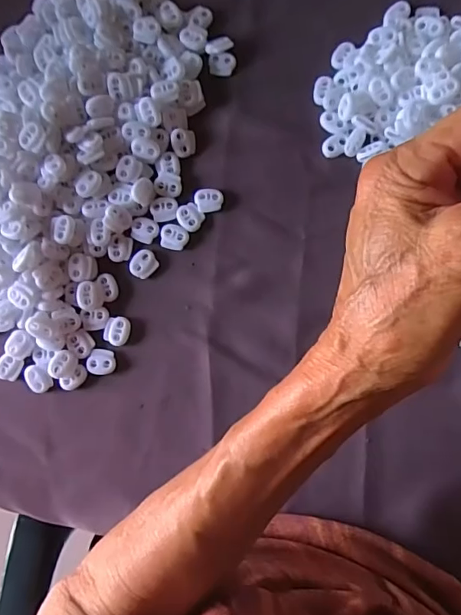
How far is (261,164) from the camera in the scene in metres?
0.379

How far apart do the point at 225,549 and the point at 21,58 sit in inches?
15.23

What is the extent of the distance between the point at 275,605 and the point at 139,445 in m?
0.155

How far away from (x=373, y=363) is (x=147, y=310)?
0.775 feet

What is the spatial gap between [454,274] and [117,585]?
204mm

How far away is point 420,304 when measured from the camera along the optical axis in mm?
157

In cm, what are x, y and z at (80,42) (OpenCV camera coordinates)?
(-11.6, -20.5, 37.4)

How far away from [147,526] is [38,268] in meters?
0.213

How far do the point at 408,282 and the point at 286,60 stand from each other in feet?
0.982

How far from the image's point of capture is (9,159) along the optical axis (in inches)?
14.15

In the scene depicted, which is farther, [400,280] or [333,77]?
[333,77]

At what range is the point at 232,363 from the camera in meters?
0.366

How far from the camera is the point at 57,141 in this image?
1.220 ft

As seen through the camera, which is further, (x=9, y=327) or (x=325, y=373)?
(x=9, y=327)

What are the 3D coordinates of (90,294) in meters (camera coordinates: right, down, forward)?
(-0.107, -0.010, 0.368)

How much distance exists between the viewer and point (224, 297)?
14.61 inches

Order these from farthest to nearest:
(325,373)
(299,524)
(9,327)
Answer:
1. (9,327)
2. (299,524)
3. (325,373)

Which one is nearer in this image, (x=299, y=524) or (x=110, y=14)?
(x=299, y=524)

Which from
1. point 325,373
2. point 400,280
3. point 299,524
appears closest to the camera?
point 400,280

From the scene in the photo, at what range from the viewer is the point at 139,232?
37.8 cm

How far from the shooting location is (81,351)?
1.216 feet

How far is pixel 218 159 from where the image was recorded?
38.1 cm

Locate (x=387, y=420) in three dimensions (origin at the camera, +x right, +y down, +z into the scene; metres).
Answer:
(0.115, 0.083, 0.352)
